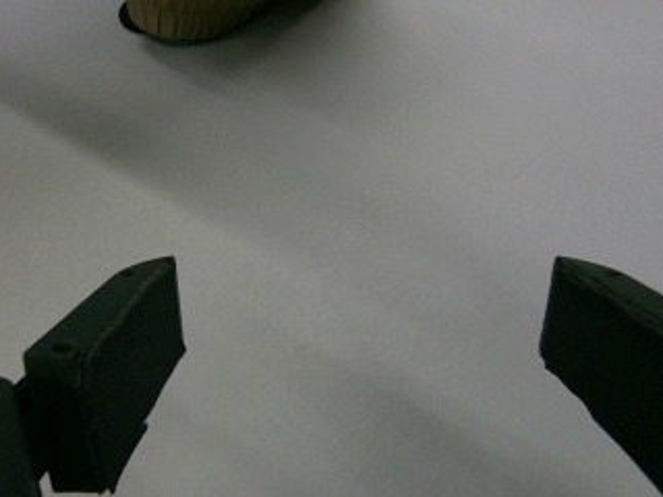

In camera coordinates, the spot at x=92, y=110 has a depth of 0.21 m.
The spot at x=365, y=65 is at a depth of 0.25 m.
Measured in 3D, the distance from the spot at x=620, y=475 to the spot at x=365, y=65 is 0.21 m.
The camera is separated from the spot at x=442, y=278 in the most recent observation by 0.16 m.
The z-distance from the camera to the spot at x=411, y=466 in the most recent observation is 0.13 m.
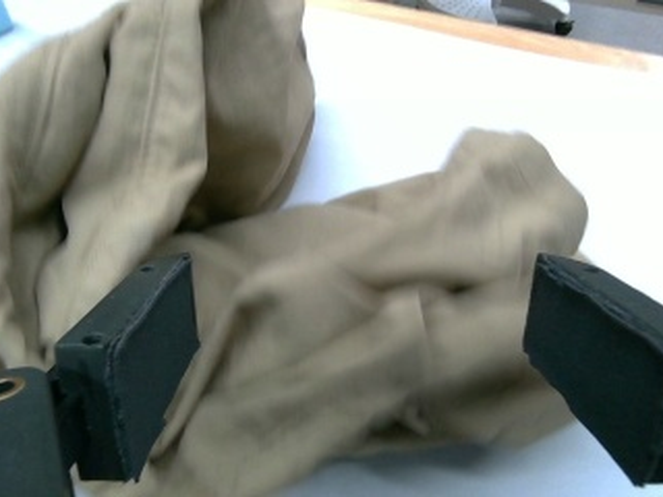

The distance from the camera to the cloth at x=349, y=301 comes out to 0.16 m.
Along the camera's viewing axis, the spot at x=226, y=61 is 0.17 m out.
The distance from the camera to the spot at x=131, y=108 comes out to 0.14 m.
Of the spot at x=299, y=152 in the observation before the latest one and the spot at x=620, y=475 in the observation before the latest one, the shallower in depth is the spot at x=620, y=475 in the observation before the latest one.
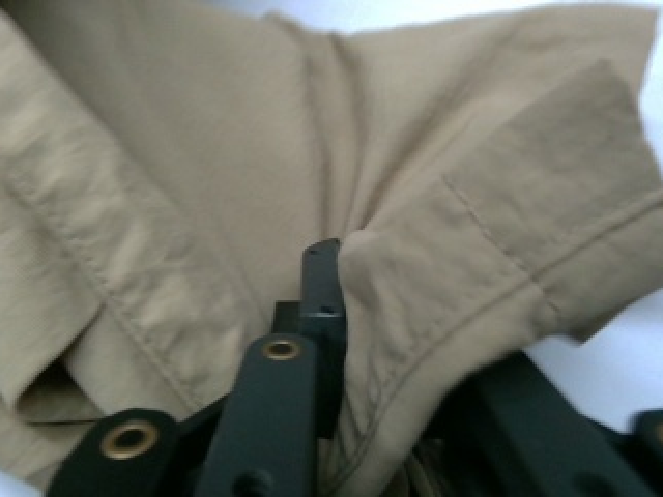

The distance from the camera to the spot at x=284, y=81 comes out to 0.17 m.
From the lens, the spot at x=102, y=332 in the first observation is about 0.07 m away.
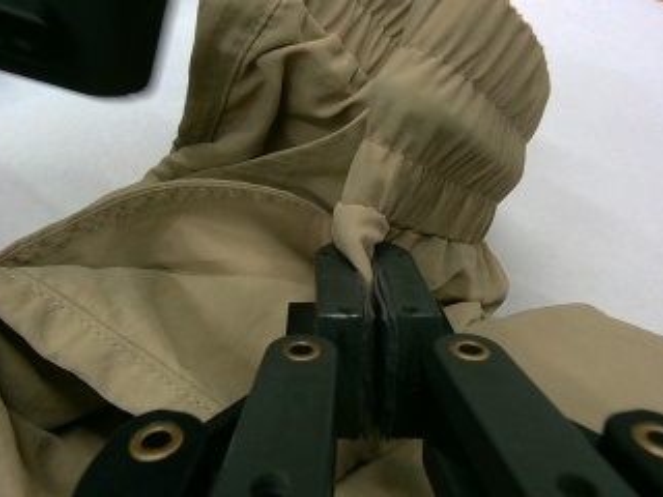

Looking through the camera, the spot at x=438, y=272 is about 0.13 m away.
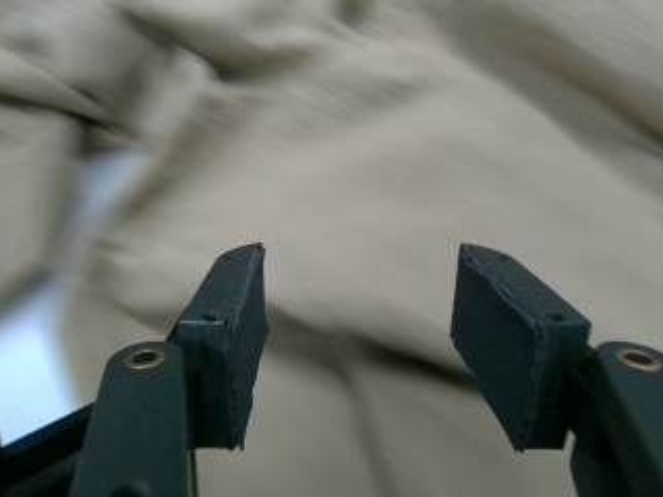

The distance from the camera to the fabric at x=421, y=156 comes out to 0.21 m.
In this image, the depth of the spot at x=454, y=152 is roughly 0.21 m.
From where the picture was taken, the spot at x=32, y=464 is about 0.06 m away.
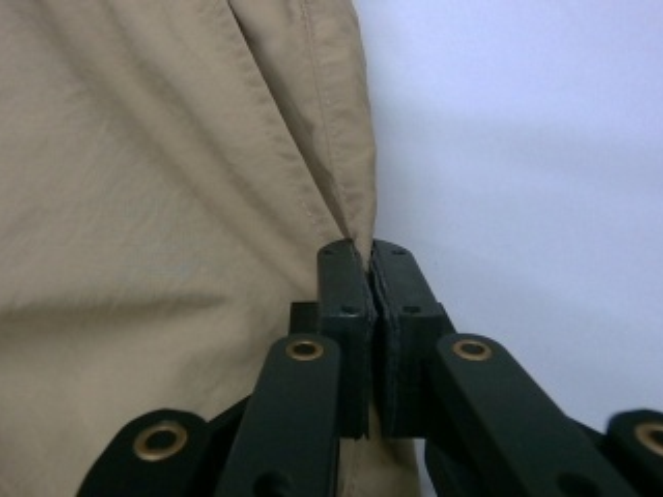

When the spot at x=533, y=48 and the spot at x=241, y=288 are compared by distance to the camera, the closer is the spot at x=241, y=288.
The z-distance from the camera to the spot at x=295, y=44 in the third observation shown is 0.17 m.
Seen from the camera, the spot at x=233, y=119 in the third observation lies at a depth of 0.16 m.
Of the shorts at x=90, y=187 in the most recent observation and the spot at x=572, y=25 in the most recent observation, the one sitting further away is the spot at x=572, y=25 in the most recent observation.
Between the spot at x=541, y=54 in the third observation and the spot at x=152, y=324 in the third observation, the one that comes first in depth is the spot at x=152, y=324 in the third observation.
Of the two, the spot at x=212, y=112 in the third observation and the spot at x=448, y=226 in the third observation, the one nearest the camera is the spot at x=448, y=226 in the third observation.
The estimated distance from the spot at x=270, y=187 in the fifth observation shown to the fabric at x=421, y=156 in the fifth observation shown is 0.07 m.
